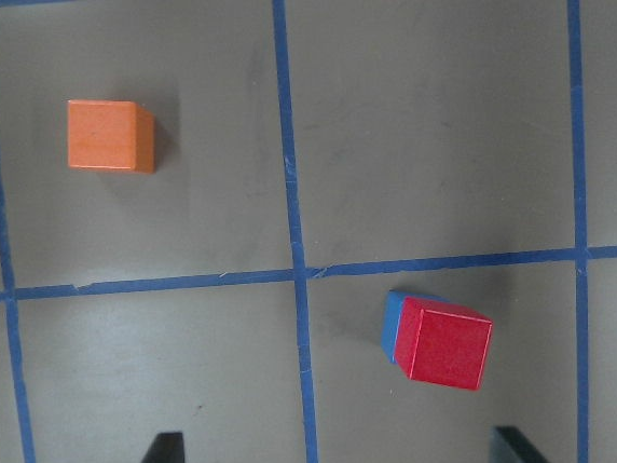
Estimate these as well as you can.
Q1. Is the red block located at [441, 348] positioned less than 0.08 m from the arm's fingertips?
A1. No

